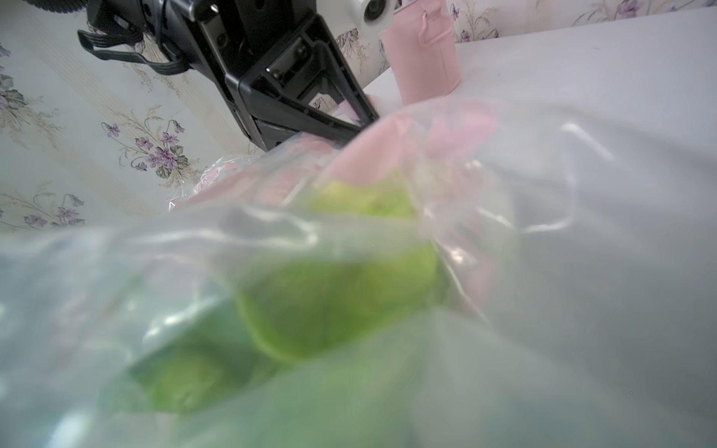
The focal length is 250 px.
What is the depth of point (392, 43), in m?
0.334
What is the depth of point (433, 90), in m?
0.358
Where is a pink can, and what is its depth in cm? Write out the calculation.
Position in the image: (422, 50)
Opposite edges: (387, 58), (454, 41)
Size in the image = sqrt((454 - 387)**2 + (58 - 41)**2) = 69 px
Real size ~ 8.8 cm
Distance from the camera = focal length * real size / size in the image = 250 * 8.8 / 69 = 31.9 cm
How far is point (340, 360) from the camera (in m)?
0.122
